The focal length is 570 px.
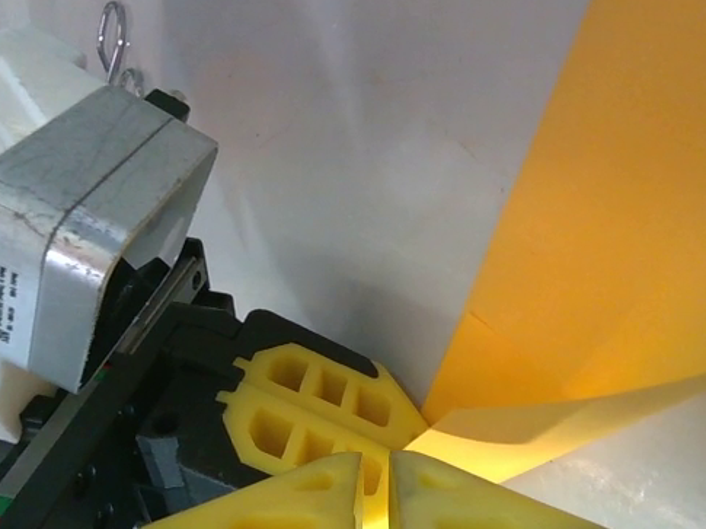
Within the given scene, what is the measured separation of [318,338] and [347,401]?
2.0cm

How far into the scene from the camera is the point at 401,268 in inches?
6.73

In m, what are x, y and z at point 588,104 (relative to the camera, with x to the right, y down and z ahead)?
(0.050, -0.034, 0.121)

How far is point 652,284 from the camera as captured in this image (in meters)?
0.111

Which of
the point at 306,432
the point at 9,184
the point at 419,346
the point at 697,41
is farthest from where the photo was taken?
the point at 419,346

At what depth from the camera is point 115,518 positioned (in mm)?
131

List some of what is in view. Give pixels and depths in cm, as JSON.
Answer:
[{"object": "paper", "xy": [692, 188], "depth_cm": 10.5}]

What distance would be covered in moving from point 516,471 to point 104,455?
0.313ft

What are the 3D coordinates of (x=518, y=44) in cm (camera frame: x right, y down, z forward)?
(3.9, -5.2, 13.5)

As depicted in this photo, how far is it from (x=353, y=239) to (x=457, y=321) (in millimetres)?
52

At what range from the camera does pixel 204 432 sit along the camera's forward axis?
12.9 centimetres

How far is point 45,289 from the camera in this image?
0.087 m

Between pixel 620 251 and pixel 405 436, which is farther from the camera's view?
pixel 405 436

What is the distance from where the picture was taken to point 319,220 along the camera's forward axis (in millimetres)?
206

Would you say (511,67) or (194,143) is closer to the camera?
(194,143)

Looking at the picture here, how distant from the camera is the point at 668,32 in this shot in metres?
0.107

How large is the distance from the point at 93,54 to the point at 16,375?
408 mm

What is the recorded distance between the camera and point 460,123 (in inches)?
5.93
